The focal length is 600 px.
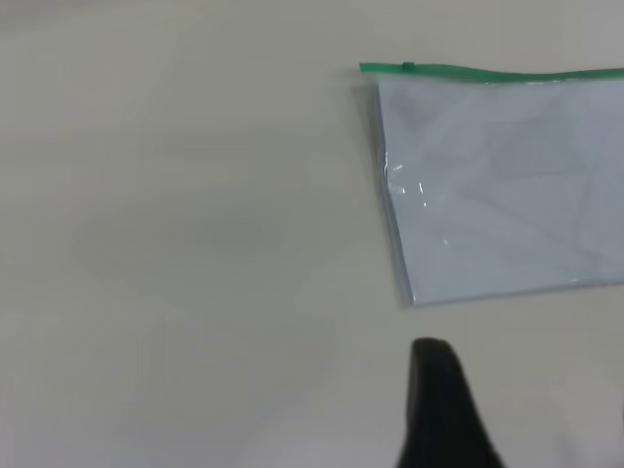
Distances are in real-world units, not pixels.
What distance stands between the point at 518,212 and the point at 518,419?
186 mm

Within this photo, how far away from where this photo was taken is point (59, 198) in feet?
1.71

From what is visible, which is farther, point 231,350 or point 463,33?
point 463,33

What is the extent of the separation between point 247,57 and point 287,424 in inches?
13.90

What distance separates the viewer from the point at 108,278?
1.632 ft

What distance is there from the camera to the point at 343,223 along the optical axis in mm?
543

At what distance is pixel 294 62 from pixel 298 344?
0.29 meters

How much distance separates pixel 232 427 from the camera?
1.513ft

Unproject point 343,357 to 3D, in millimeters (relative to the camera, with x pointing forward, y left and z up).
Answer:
(494, -26, -101)

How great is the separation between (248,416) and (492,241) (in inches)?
10.30

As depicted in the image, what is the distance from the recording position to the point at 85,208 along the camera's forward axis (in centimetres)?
52.0

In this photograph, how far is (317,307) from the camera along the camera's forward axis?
0.51 metres

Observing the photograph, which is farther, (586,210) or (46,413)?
(586,210)

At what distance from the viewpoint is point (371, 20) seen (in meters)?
0.64

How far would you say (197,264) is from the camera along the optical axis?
511 millimetres

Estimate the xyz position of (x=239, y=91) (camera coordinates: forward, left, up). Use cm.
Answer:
(58.6, 7.0, 13.8)

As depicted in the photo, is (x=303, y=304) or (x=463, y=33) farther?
(x=463, y=33)
